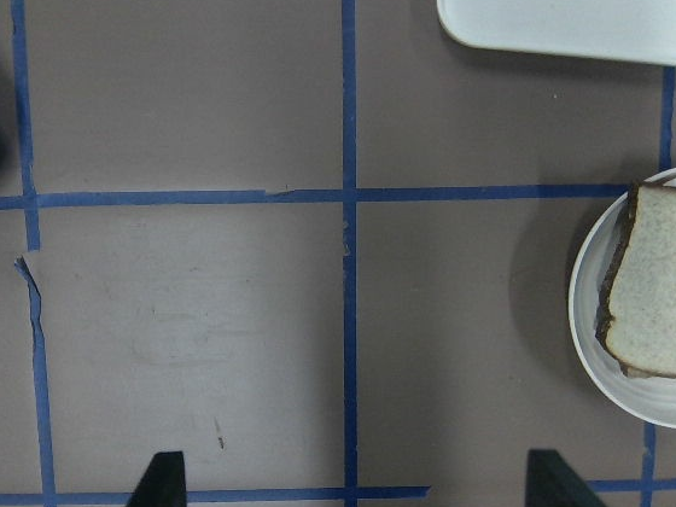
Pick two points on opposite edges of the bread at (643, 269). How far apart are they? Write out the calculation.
Actual size ≈ 14.6 cm
Edges: (643, 184), (643, 376)
Size in the image = 376 - 184 = 192 px
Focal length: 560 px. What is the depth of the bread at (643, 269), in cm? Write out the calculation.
Depth = focal length · actual size / size in the image = 560 · 14.6 / 192 = 42.6 cm
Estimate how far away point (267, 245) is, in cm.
43.2
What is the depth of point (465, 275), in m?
0.436
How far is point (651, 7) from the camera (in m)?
0.412
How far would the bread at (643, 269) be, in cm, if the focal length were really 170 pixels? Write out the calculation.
Depth = focal length · actual size / size in the image = 170 · 14.6 / 192 = 12.9 cm
